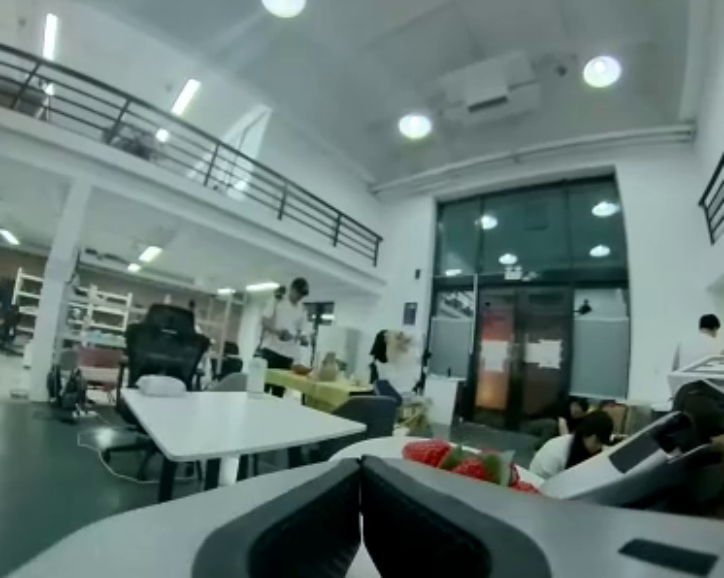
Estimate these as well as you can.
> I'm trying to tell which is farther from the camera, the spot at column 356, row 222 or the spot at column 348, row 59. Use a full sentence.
Between the spot at column 348, row 59 and the spot at column 356, row 222, the one that lies farther from the camera is the spot at column 356, row 222.
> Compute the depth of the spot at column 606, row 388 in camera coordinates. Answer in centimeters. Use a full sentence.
The spot at column 606, row 388 sits 395 centimetres from the camera.
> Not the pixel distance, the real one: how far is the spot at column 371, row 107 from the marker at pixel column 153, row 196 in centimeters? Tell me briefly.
There isn't a marker in this view.
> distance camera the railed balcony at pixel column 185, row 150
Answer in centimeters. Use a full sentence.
The railed balcony at pixel column 185, row 150 is at a depth of 369 centimetres.
